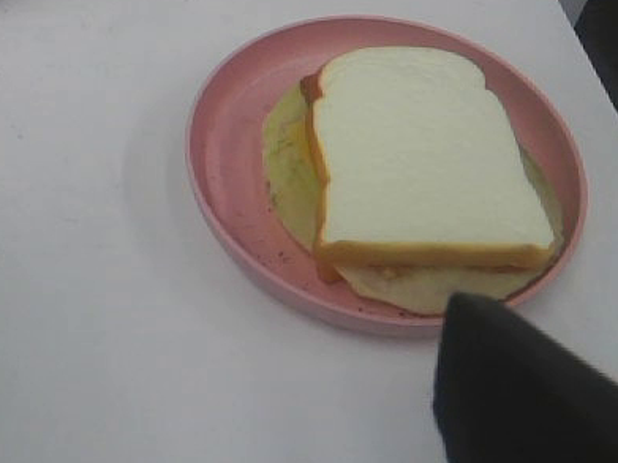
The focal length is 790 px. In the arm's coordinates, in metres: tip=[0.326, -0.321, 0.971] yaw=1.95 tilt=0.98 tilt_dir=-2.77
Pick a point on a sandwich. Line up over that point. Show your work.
Sandwich: at (419, 160)
Spot straight below the gripper: below the image
Offset right in the image ≈ 0.112 m
Offset up in the image ≈ 0.171 m
Image right, in the arm's axes = (cos(yaw), sin(yaw)) = (cos(1.95), sin(1.95)) = (-0.370, 0.929)
Image up, in the arm's axes = (-sin(yaw), cos(yaw)) = (-0.929, -0.370)
Move = offset right × image right + offset up × image up = 0.112 × (-0.370, 0.929) + 0.171 × (-0.929, -0.370) = (-0.200, 0.041) m
New position = tip + move = (0.326, -0.321) + (-0.200, 0.041) = (0.126, -0.280) m
Length of the move = √((-0.200)² + 0.041²) = 0.204 m
Lined up already (within 0.02 m)? 0.204 ≥ 0.02, so no
